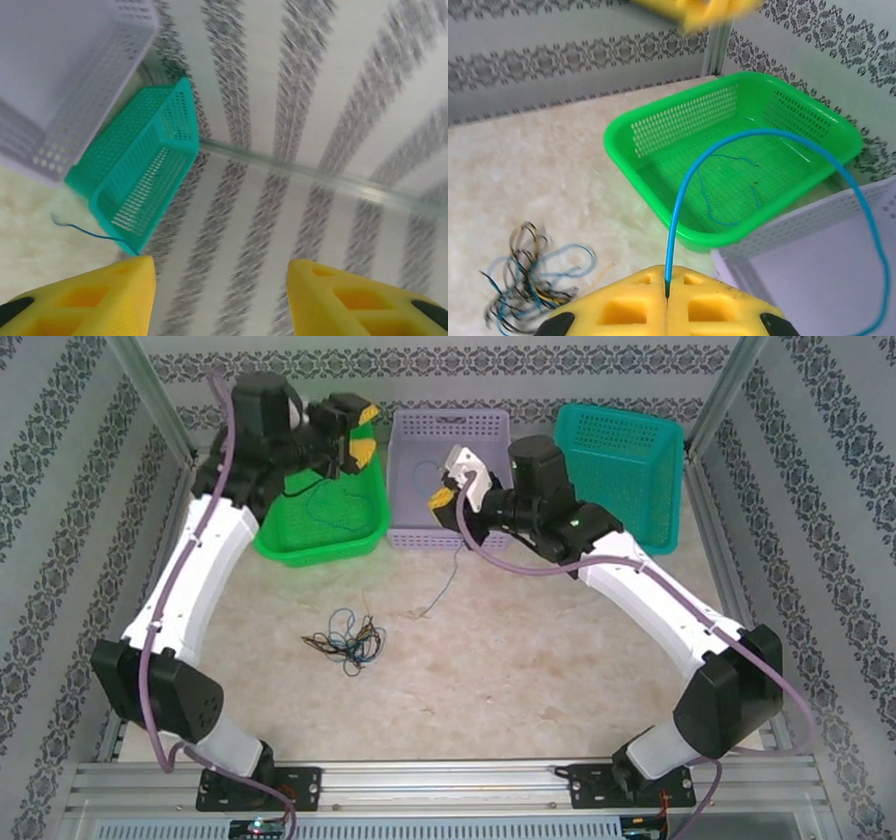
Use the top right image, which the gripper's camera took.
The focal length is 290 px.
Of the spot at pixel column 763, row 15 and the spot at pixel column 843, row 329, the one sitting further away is the spot at pixel column 763, row 15.
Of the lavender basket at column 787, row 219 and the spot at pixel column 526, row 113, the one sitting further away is the spot at pixel column 526, row 113.
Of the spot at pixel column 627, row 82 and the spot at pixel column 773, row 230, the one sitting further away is the spot at pixel column 627, row 82.
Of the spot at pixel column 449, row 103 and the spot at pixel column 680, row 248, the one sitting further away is the spot at pixel column 449, row 103.
